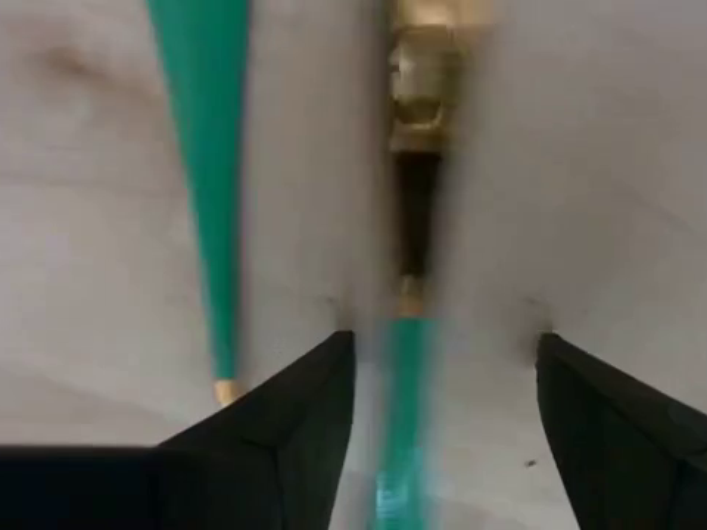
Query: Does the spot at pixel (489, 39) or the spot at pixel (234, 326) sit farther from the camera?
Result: the spot at pixel (234, 326)
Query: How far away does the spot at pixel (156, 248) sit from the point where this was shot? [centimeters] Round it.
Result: 11 cm
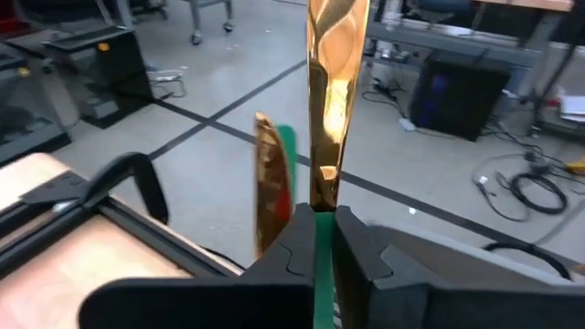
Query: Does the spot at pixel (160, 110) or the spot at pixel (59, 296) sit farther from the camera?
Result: the spot at pixel (160, 110)
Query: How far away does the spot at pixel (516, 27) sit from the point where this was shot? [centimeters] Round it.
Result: 188 cm
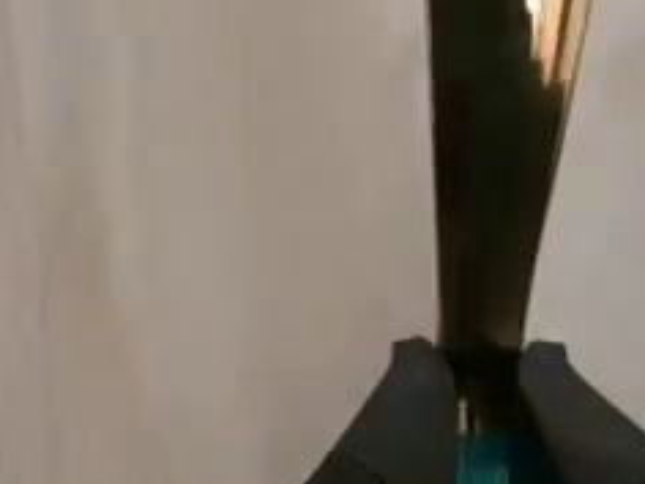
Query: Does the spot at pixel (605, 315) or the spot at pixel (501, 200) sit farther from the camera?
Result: the spot at pixel (605, 315)
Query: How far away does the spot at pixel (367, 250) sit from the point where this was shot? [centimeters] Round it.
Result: 20 cm
